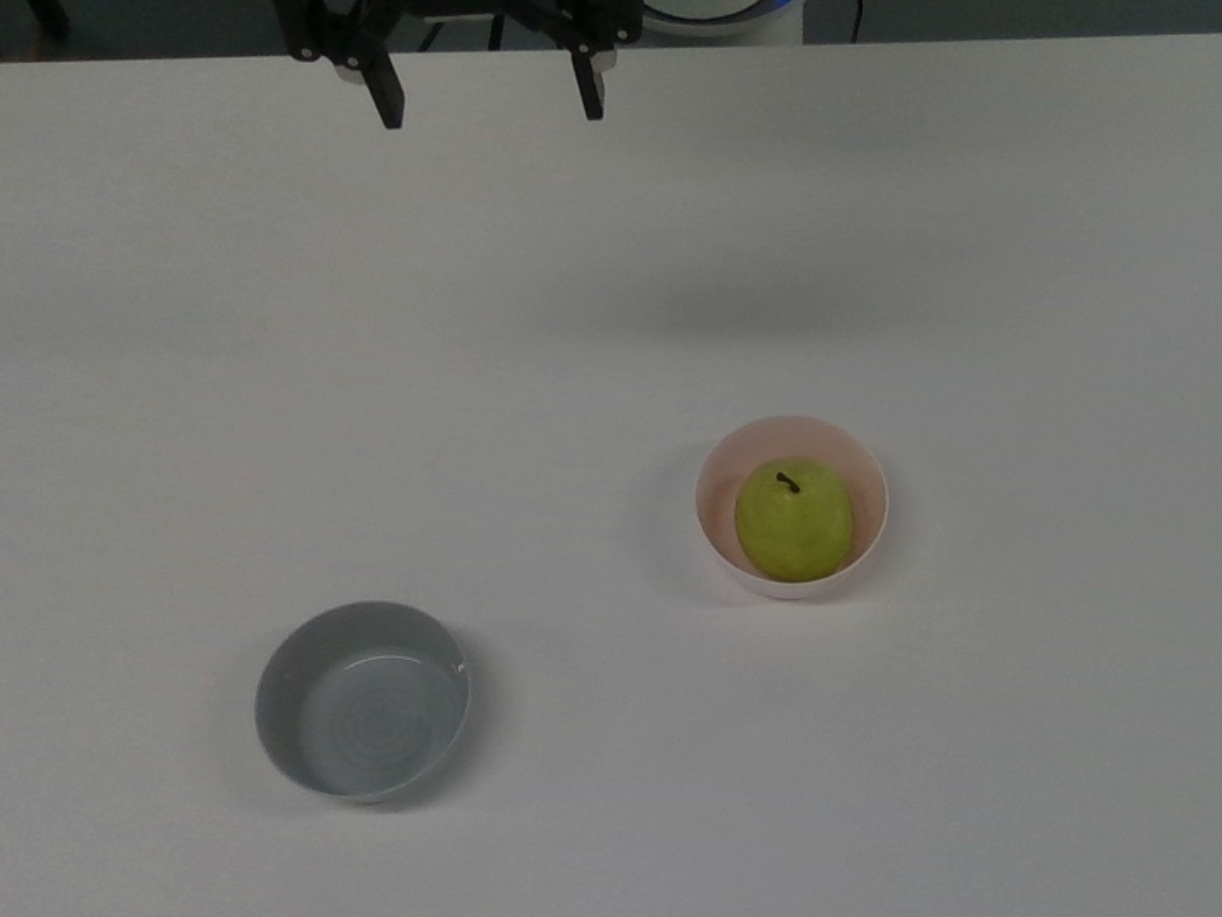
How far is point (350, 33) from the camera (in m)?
0.621
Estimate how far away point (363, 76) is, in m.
0.649
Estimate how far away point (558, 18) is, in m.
0.614
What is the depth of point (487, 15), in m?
0.617
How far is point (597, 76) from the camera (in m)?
0.651
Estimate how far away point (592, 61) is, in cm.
64.4
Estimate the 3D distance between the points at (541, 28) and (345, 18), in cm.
9.2
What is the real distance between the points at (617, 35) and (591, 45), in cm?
1.4
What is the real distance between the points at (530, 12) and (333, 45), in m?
0.093
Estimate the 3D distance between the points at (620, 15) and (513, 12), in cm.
4.4
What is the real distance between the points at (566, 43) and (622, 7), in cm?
3.2
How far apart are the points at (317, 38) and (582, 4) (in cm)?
11.3
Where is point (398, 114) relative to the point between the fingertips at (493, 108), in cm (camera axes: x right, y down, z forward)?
-4.3, 0.4, -0.4
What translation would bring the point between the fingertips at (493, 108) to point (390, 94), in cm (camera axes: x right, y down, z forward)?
-4.4, -0.1, -1.4
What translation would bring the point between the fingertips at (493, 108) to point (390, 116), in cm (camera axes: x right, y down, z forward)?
-4.4, 0.8, -1.2
